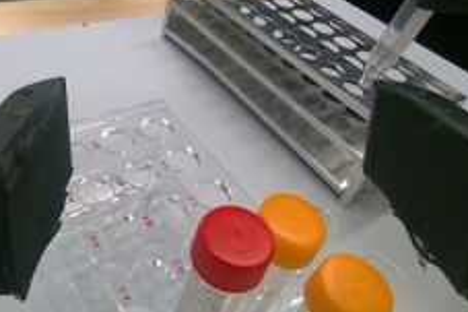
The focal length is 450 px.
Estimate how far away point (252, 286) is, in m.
0.12
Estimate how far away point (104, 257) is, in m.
0.17
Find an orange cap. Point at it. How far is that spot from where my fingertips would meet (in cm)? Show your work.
Where the fingertips would meet: pixel (213, 109), depth ≈ 11.2 cm
Orange cap: pixel (293, 217), depth ≈ 13.2 cm
Ahead = object depth - fingertip depth = 13.2 - 11.2 = 2.0 cm
Right of the fingertips ≈ 2.6 cm
Down from the fingertips ≈ 3.2 cm
Total distance = √(ahead² + right² + down²) = √(2.0² + 2.6² + 3.2²) = 4.6 cm
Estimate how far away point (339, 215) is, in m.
0.31
